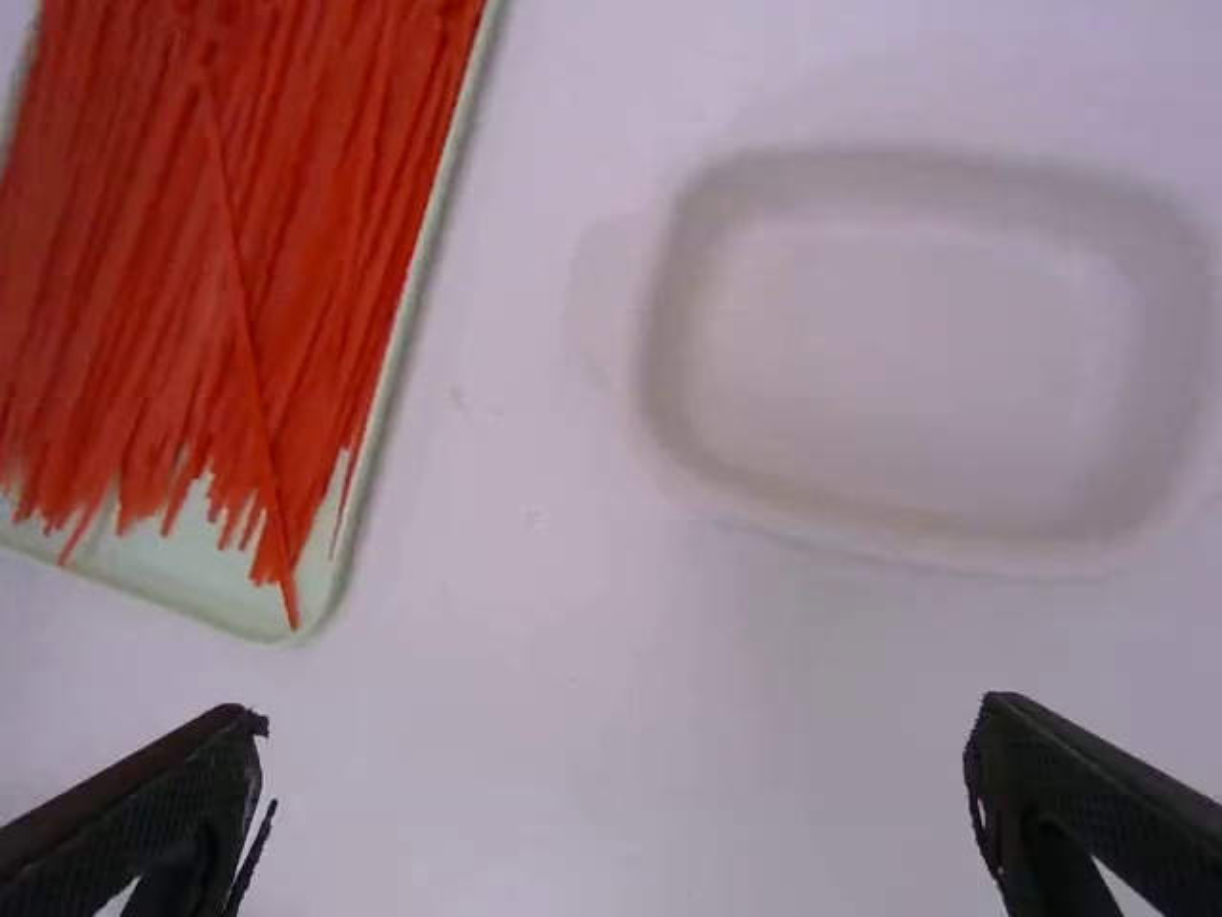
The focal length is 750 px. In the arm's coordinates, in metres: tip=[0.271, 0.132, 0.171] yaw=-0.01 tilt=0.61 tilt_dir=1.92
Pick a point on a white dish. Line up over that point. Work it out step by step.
White dish: pixel (927, 354)
Going straight down, the gripper lands at: (744, 613)
Gap right in the picture ~ 0.071 m
Gap up in the picture ~ 0.097 m
Picture right, in the arm's axes = (cos(yaw), sin(yaw)) = (cos(-0.01), sin(-0.01)) = (1.000, -0.010)
Picture up, in the arm's axes = (-sin(yaw), cos(yaw)) = (0.010, 1.000)
Move = gap right * picture right + gap up * picture up = 0.071 * (1.000, -0.010) + 0.097 * (0.010, 1.000) = (0.072, 0.096) m
Goal = tip + move = (0.271, 0.132) + (0.072, 0.096) = (0.343, 0.228) m
Length of the move = sqrt(0.072**2 + 0.096**2) = 0.120 m
Lined up already (within 0.02 m)? 0.120 >= 0.02, so no
